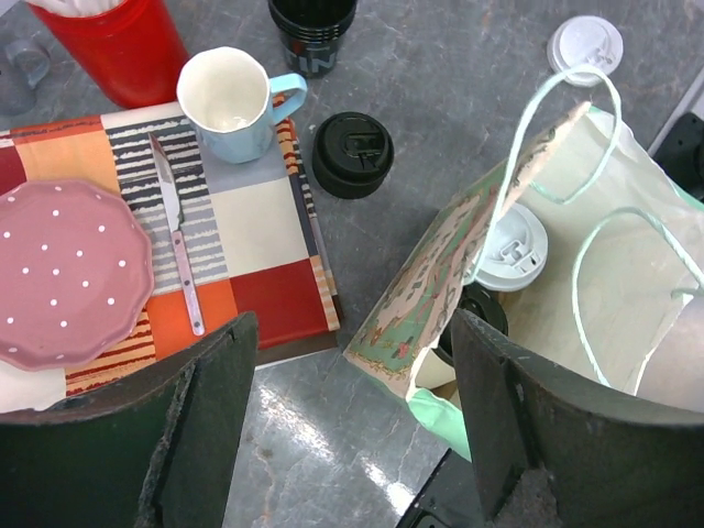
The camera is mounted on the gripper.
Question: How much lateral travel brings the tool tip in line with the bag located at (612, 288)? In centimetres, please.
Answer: 18.9 centimetres right

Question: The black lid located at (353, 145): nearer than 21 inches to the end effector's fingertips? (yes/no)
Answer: Yes

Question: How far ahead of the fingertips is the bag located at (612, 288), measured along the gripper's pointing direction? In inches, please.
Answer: ~4.2 inches

